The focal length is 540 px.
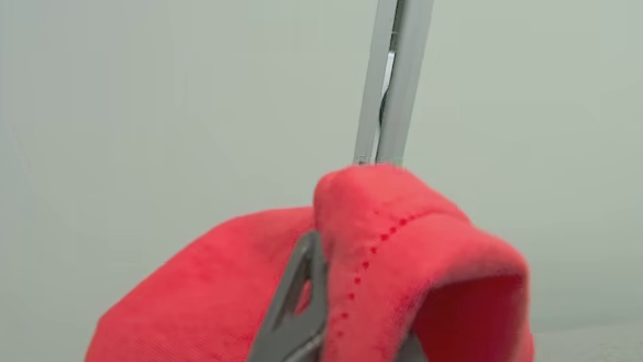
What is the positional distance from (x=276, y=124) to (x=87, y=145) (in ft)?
0.772

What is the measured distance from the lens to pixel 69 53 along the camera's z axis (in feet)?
1.976

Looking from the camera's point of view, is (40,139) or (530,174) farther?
(530,174)

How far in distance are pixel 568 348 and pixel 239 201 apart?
1.509 ft

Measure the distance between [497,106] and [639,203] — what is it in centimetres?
47.8

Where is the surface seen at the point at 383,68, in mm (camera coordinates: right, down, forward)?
(88, -155, 788)

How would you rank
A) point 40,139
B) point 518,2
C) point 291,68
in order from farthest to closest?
point 518,2 > point 291,68 > point 40,139

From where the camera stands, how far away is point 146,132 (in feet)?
2.151

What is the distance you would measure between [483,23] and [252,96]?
37.7 cm

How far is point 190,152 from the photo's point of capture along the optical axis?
68.5cm

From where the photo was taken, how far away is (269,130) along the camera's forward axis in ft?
2.380

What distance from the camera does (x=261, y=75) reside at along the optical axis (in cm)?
70.5

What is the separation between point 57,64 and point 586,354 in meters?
0.691

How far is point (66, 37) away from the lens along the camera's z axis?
599 millimetres

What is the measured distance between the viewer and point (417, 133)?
2.729 feet

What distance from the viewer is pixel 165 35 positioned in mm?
644

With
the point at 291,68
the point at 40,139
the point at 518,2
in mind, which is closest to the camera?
the point at 40,139

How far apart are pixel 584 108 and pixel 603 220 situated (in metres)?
0.254

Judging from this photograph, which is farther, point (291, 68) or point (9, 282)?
point (291, 68)

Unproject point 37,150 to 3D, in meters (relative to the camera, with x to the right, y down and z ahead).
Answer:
(-0.315, -0.034, 0.605)

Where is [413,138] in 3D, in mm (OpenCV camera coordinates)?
(140, -62, 829)

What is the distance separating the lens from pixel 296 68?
725mm

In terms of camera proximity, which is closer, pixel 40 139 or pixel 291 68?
pixel 40 139
